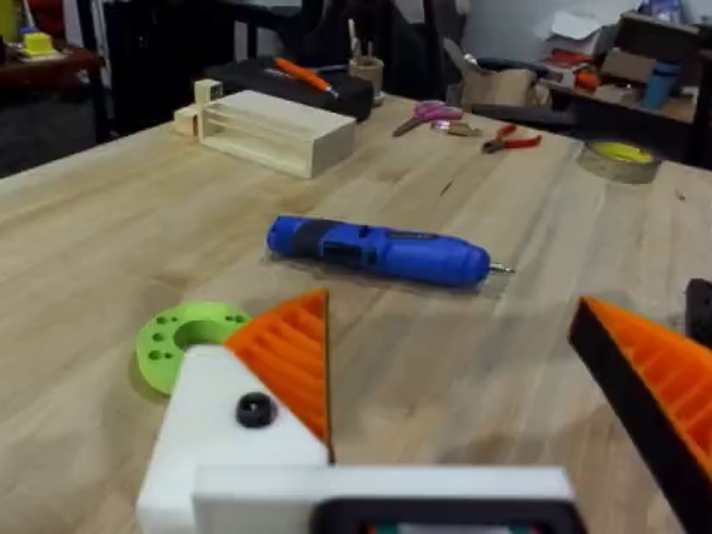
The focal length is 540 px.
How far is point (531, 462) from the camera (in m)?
0.347
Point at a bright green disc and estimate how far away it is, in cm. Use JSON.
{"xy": [196, 324], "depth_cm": 40.4}
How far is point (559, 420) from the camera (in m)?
0.378
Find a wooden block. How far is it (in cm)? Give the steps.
Pixel: (264, 128)
Edges: (200, 113), (351, 153)
Span in the image = sqrt((351 - 200)**2 + (153 - 113)**2) = 156 px
Actual span ~ 21.3 cm
Depth = focal length * actual span / span in the image = 540 * 21.3 / 156 = 73.7 cm
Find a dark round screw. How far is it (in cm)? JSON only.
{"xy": [255, 405], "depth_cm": 13.1}
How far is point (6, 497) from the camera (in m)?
0.297
